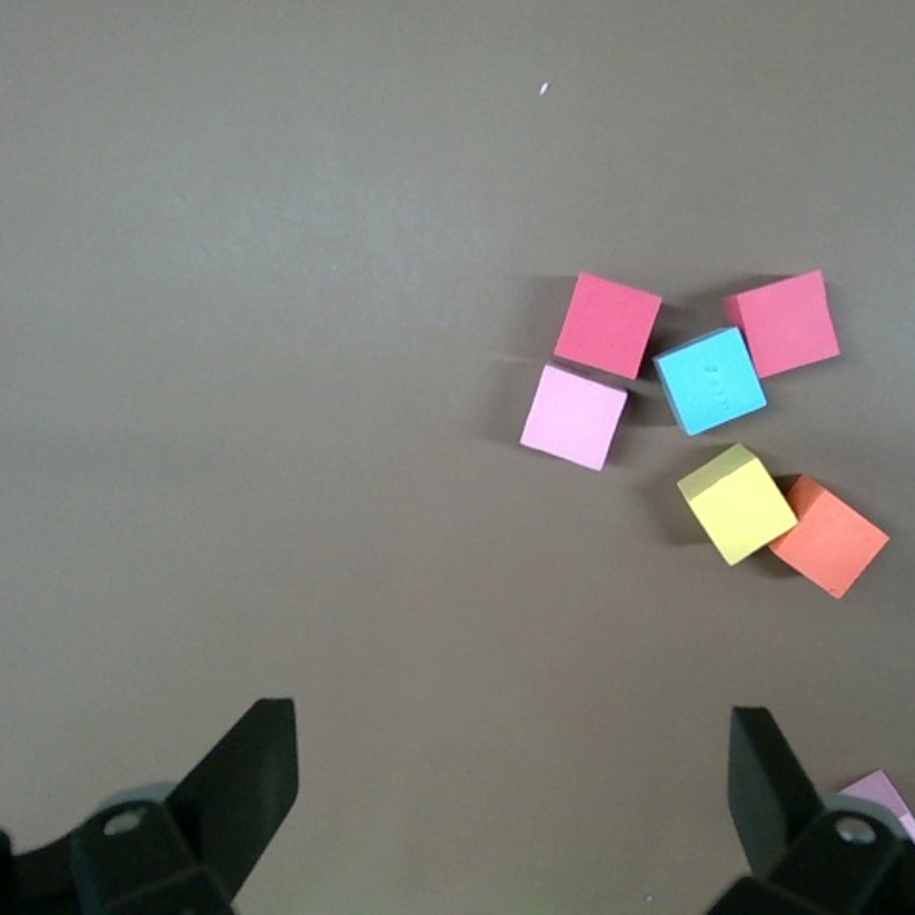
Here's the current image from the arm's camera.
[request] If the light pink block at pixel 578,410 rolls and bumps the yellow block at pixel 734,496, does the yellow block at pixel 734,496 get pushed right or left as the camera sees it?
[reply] right
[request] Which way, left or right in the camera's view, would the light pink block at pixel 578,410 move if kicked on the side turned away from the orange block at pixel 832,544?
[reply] right
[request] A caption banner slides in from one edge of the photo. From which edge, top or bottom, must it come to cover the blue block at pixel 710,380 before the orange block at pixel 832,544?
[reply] top
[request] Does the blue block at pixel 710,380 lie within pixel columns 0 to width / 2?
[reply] no
